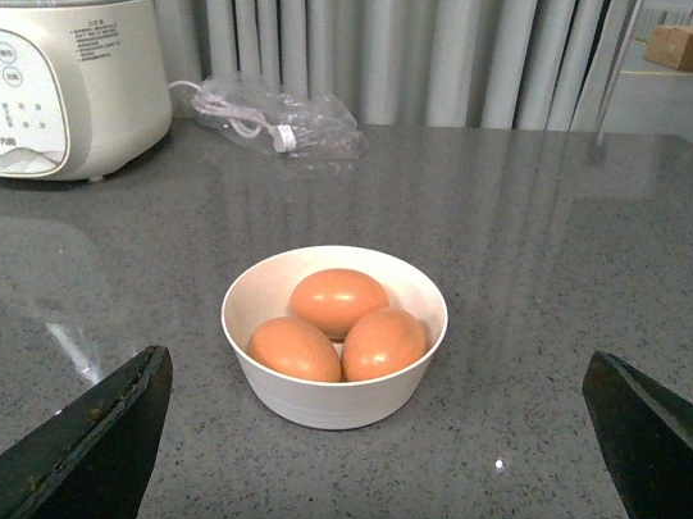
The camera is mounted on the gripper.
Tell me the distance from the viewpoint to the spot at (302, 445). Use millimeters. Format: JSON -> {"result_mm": 252}
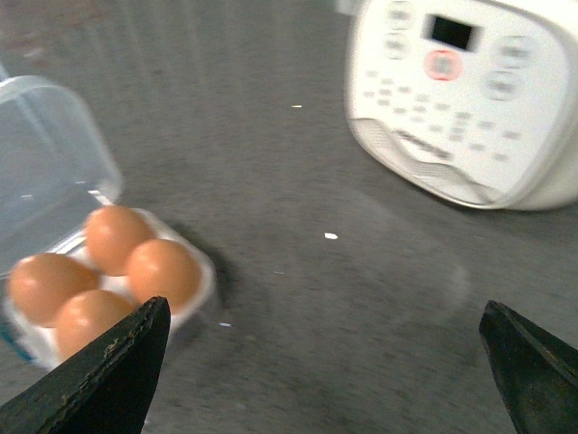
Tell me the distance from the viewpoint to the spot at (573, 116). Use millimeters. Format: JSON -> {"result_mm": 199}
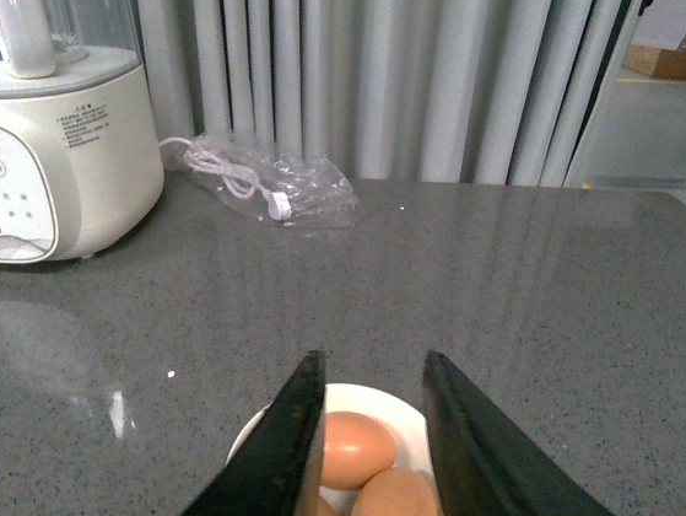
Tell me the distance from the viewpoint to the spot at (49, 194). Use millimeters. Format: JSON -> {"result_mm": 396}
